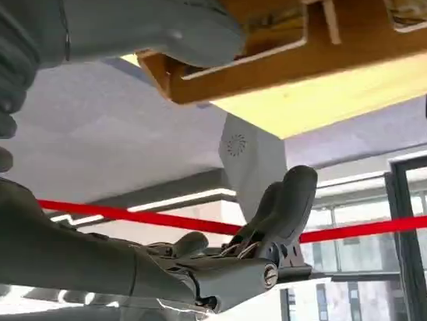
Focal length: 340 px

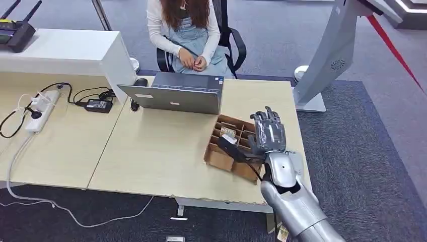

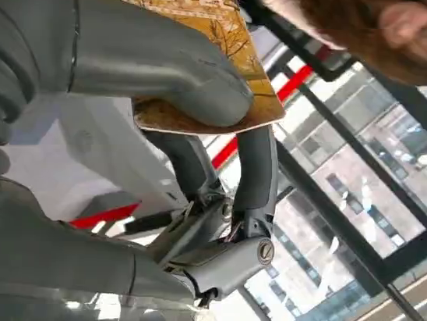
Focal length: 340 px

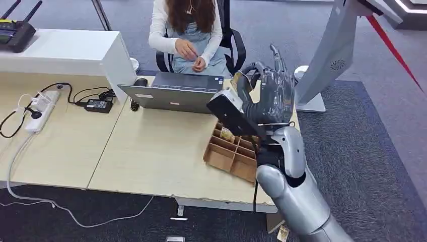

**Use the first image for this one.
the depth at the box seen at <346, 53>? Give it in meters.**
0.16

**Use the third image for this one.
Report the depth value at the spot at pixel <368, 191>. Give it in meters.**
3.07

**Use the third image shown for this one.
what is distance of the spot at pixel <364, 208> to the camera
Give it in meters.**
3.09

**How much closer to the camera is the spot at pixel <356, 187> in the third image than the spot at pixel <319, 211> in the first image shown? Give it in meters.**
0.51

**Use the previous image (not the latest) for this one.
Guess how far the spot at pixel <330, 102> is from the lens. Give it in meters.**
3.16

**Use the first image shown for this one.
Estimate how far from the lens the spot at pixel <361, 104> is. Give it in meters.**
0.50

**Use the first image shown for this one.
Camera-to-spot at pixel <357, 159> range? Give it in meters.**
3.06

